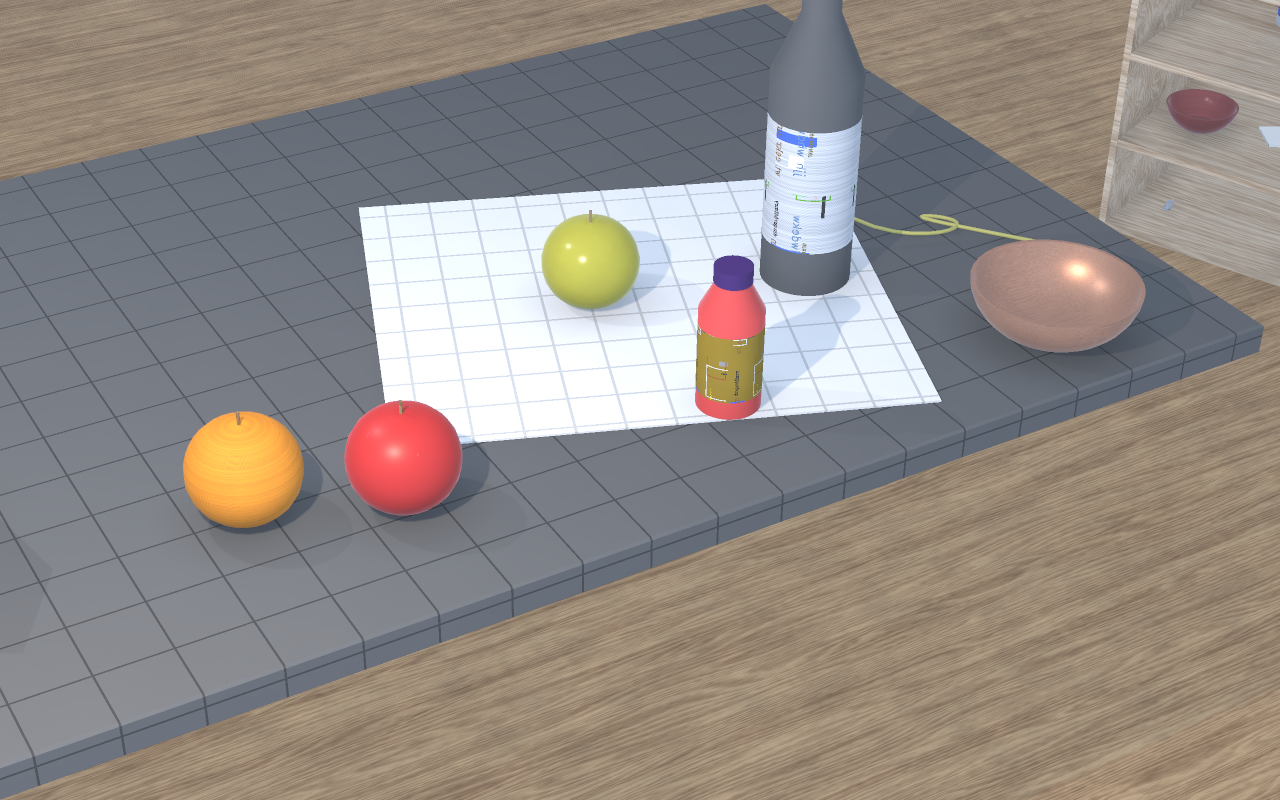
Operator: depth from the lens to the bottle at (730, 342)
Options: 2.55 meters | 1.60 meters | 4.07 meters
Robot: 1.60 meters
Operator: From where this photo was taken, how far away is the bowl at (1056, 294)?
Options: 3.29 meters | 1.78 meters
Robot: 1.78 meters
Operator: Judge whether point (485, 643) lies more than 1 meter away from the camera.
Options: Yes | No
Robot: Yes
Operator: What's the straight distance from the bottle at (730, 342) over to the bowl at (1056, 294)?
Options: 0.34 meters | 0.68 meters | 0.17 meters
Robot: 0.34 meters
